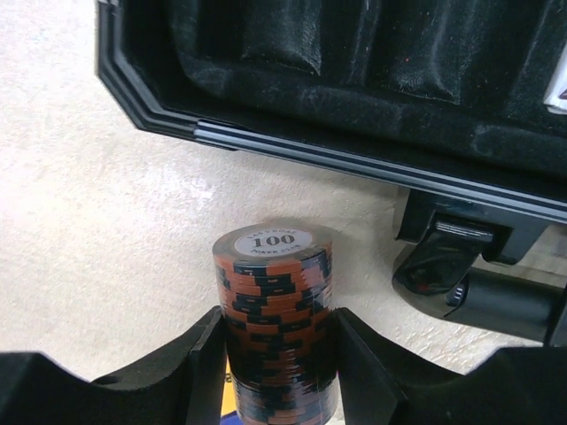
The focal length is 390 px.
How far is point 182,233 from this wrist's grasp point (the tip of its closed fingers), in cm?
5.5

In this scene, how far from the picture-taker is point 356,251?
15.6cm

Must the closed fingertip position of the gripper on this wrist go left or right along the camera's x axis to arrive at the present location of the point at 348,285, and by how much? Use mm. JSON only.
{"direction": "right", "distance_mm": 28}

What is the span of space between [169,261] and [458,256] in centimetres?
11.7

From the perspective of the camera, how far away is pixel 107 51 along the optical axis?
91 mm

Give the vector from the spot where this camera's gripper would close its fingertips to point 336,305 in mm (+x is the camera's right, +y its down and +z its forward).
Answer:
(23, 3, 21)

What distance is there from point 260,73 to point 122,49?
3.3 cm

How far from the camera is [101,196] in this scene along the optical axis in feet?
0.533

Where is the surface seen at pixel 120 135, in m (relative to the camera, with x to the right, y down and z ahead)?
(-0.064, -0.030, 0.152)

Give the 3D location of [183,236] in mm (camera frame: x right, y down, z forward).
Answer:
(-42, 10, 164)

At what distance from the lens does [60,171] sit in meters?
0.161

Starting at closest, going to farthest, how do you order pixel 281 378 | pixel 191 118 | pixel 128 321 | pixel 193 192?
pixel 191 118 < pixel 281 378 < pixel 193 192 < pixel 128 321

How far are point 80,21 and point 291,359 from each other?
0.452ft

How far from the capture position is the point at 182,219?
161mm

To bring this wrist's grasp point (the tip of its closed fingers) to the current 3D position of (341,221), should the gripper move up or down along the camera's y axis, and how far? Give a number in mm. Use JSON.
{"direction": "up", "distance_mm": 34}

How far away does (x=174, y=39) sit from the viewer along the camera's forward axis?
0.325 ft

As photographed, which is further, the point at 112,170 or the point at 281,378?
the point at 112,170

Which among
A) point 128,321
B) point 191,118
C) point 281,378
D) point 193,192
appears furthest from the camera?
point 128,321

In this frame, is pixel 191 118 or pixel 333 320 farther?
pixel 333 320

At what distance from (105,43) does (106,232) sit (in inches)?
3.88

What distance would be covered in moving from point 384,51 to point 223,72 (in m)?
0.048

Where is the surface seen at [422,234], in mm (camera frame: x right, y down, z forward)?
(38, 6, 105)

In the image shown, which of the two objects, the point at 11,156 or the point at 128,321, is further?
the point at 128,321

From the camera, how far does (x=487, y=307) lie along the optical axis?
133mm

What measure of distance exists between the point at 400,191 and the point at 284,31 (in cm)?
6.2

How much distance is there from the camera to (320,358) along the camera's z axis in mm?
123

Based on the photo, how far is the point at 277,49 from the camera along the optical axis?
0.123m
